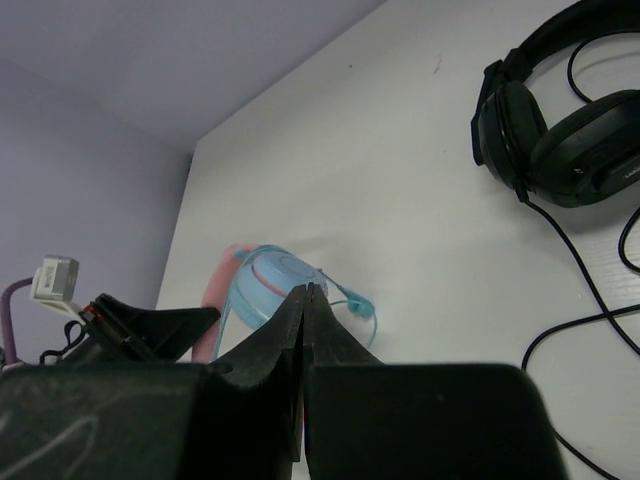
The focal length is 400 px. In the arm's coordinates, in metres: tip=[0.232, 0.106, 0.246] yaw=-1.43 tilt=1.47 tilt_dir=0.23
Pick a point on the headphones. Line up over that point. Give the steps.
Headphones: at (578, 162)
Spot straight below the gripper: (534, 384)
Offset right in the picture ≈ 0.086 m
Offset up in the picture ≈ 0.116 m
Picture right, in the arm's axes = (cos(yaw), sin(yaw)) = (cos(-1.43), sin(-1.43)) = (0.140, -0.990)
Picture up, in the arm's axes = (-sin(yaw), cos(yaw)) = (0.990, 0.140)
Move = offset right · picture right + offset up · picture up = 0.086 · (0.140, -0.990) + 0.116 · (0.990, 0.140) = (0.127, -0.069) m
Target = tip + move = (0.232, 0.106) + (0.127, -0.069) = (0.359, 0.037) m
Length of the move = √(0.127² + (-0.069)²) = 0.145 m
Lined up before the move (within 0.02 m)? 0.145 ≥ 0.02, so no
